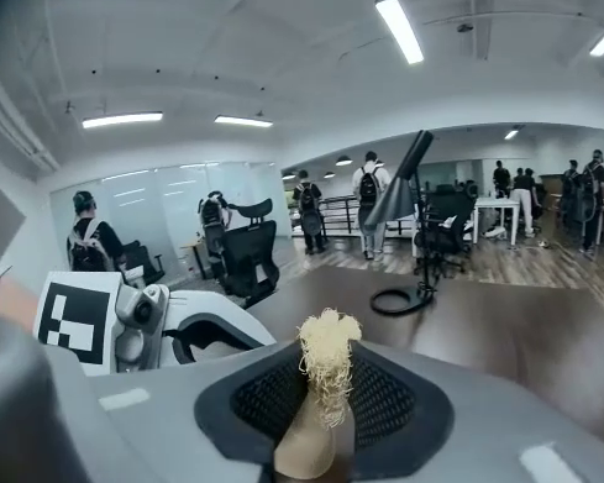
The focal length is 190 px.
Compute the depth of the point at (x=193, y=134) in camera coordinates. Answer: around 356.7 cm
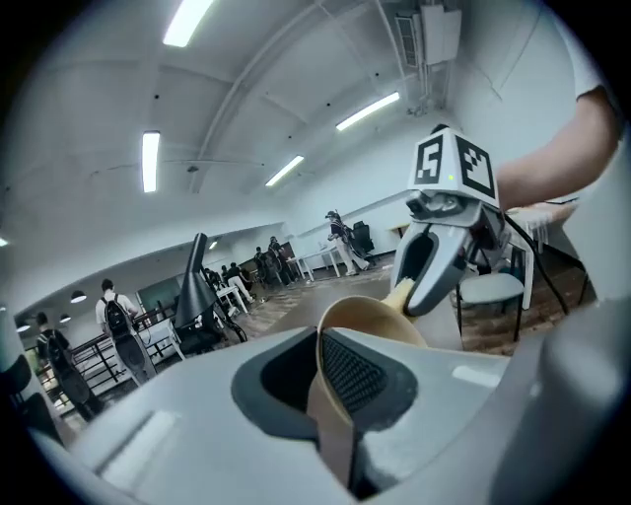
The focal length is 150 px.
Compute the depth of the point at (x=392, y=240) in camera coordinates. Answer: around 357.0 cm
